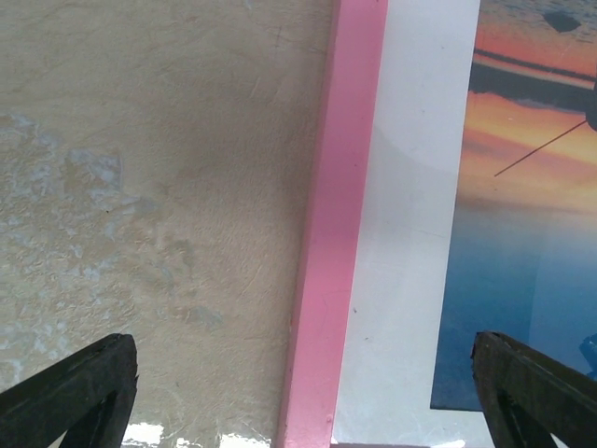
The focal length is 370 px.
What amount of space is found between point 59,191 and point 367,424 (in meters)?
0.172

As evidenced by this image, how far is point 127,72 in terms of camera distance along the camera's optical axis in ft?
0.512

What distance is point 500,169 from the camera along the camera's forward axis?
0.572 ft

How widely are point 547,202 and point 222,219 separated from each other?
15.8 cm

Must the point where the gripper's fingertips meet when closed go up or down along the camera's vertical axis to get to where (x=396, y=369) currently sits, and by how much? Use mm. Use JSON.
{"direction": "down", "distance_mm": 34}

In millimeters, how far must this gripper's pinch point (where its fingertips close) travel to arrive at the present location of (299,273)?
69

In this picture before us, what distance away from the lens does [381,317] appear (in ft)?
0.557

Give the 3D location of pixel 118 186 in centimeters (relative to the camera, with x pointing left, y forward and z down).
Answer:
(7.8, 15.6, -1.7)

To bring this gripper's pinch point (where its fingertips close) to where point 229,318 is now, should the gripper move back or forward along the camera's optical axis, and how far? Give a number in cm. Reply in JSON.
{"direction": "forward", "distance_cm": 6.8}

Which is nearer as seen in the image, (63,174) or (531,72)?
(63,174)

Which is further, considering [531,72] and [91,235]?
[531,72]

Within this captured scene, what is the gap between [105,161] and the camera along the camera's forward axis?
0.155 m

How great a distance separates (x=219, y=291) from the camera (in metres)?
0.162

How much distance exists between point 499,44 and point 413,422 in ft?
0.608

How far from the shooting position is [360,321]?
0.553ft

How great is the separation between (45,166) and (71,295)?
2.18 inches

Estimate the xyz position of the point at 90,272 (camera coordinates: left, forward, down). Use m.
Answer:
(0.090, 0.154, 0.020)

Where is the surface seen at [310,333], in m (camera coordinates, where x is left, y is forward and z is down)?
(-0.004, 0.157, 0.047)

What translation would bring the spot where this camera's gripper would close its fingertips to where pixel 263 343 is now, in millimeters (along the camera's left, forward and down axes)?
(18, 70, 20)

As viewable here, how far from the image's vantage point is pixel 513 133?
175mm

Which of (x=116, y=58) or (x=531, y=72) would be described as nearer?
(x=116, y=58)

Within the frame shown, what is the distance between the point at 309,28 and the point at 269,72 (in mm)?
28

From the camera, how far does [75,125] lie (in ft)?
0.503

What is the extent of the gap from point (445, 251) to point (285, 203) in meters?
0.079

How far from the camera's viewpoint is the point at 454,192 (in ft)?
0.563
